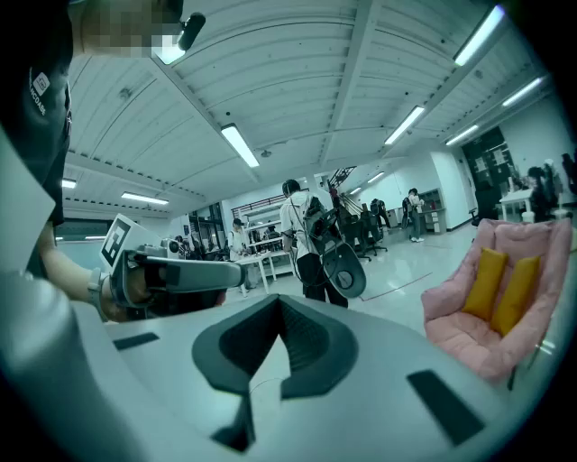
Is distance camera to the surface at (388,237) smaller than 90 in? No
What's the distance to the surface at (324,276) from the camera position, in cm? About 107.4 cm
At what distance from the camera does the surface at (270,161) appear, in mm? About 2886 mm
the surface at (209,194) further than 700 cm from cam No
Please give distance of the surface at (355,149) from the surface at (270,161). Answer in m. About 2.197 m
